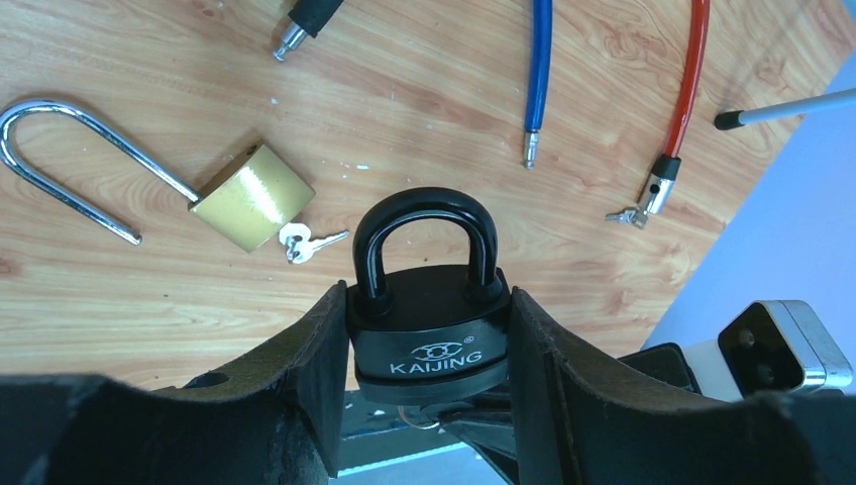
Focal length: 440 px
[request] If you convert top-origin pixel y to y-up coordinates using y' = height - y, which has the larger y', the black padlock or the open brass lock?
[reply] the open brass lock
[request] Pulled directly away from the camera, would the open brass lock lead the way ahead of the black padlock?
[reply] yes
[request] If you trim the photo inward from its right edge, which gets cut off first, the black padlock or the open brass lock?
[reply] the black padlock
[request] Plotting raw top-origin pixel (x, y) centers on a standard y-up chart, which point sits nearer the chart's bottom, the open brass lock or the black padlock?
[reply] the open brass lock
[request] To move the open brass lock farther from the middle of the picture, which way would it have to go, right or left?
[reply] left
